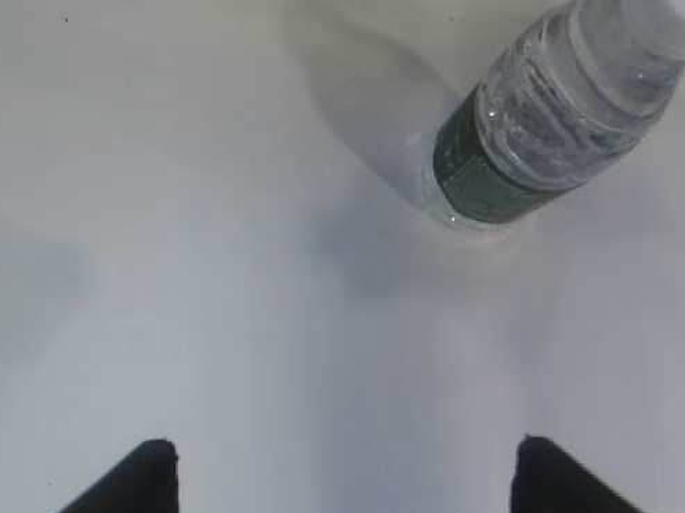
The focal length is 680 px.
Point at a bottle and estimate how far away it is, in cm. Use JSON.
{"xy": [583, 86], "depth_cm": 22.3}
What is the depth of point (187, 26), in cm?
33.6
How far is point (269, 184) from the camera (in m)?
0.334
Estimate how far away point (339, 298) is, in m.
0.333
